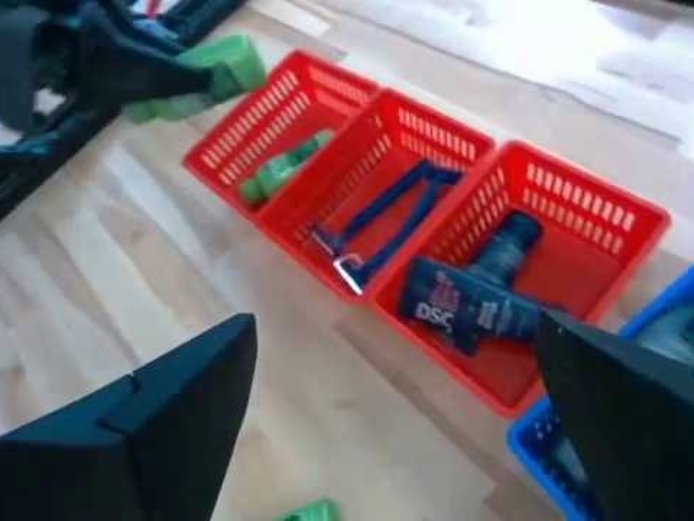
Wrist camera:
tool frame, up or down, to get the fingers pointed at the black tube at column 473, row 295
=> Move down.
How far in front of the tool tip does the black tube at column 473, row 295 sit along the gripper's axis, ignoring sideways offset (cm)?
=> About 17.3 centimetres along the axis.
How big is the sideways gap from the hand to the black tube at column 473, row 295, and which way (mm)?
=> I'd say 60 millimetres right.
